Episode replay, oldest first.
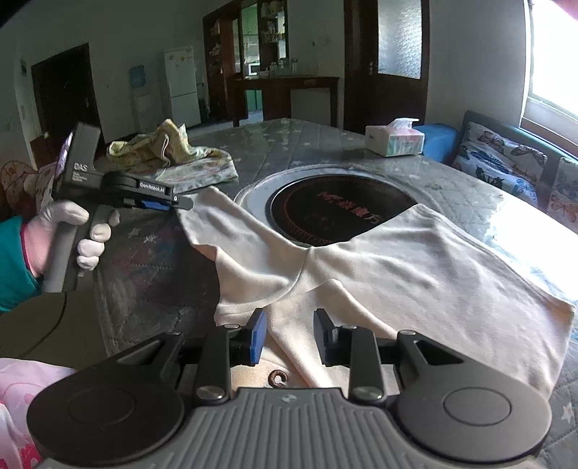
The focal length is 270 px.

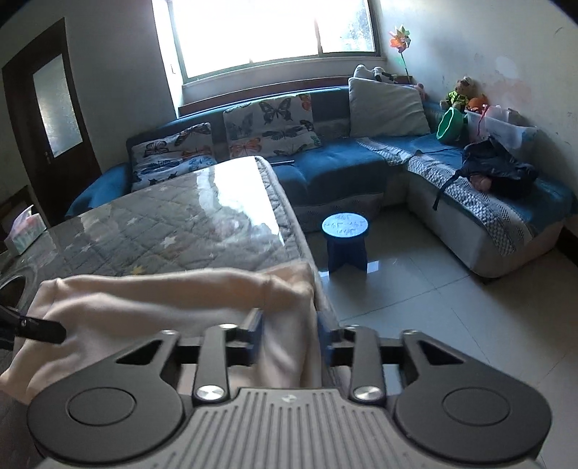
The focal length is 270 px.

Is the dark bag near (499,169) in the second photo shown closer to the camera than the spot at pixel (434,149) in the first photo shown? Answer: yes
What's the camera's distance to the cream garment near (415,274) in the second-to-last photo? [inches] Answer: 10.0 in
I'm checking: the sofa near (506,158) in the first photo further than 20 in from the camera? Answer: yes
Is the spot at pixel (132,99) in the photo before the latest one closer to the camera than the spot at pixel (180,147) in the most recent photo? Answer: no
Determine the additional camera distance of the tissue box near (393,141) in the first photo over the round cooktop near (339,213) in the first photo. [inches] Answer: 5.9 in
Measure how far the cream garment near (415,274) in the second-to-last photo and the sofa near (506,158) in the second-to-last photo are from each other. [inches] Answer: 64.0 in
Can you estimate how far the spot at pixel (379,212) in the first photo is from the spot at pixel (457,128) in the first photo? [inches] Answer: 72.9 in
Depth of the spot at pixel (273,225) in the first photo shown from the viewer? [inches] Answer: 13.7 in
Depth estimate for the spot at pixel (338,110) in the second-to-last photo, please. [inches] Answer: 94.2 in
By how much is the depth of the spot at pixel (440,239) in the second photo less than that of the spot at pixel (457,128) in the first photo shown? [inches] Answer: 15.1 in
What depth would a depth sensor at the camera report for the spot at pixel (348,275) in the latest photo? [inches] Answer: 45.7 in
